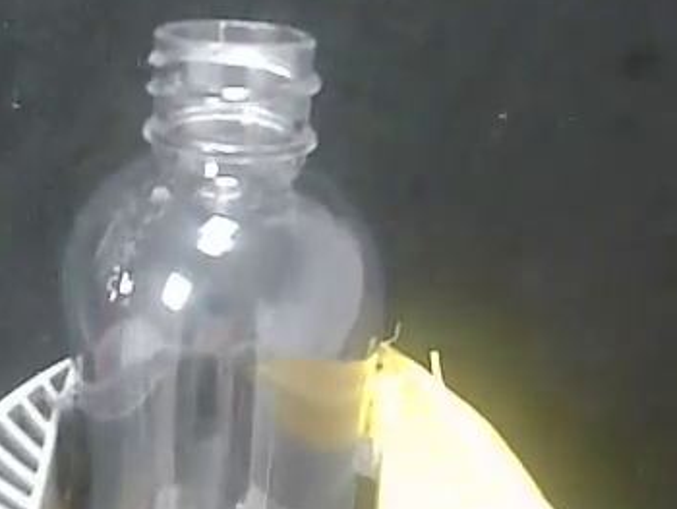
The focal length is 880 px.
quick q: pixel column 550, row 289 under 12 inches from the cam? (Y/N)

Y.

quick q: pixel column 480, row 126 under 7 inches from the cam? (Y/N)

N.

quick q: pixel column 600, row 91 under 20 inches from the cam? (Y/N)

Y.

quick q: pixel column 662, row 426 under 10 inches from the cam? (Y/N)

Y.

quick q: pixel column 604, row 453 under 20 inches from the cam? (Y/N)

Y.

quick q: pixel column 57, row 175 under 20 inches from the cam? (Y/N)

Y.

